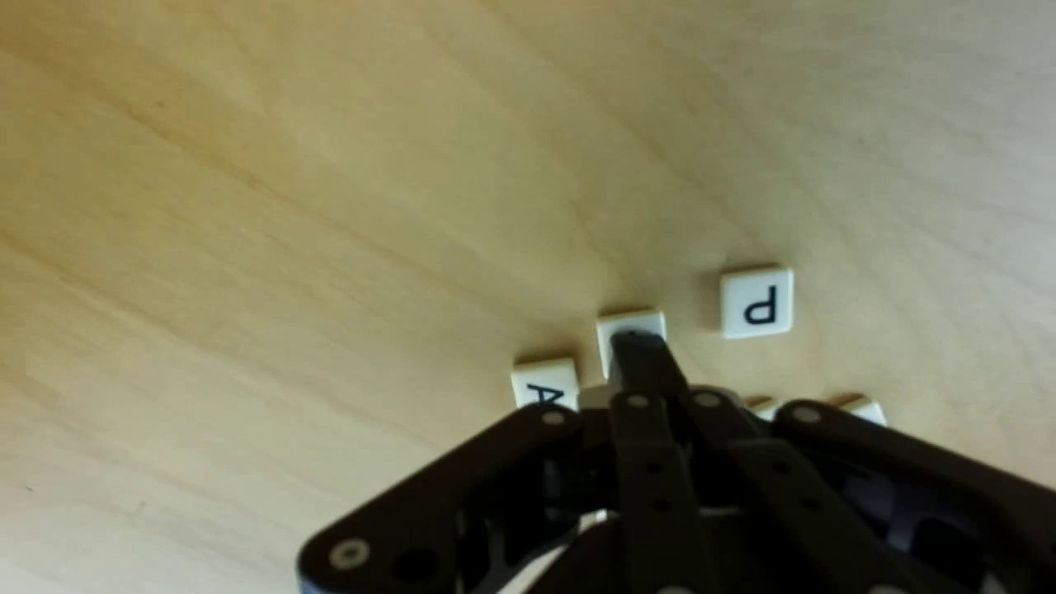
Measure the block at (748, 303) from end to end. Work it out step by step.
Real span ≈ 1.9 cm
Endpoints: (721, 305), (792, 301)
Span in pixels = sqrt((792 - 721)^2 + (305 - 301)^2) = 71 px
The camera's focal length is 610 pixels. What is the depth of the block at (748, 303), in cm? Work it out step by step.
Distance from the camera = focal length * real span / span in pixels = 610 * 1.9 / 71 = 16.3 cm
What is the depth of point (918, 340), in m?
0.172
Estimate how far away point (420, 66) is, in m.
0.145
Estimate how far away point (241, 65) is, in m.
0.146
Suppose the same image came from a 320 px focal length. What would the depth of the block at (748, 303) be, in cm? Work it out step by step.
Distance from the camera = focal length * real span / span in pixels = 320 * 1.9 / 71 = 8.6 cm
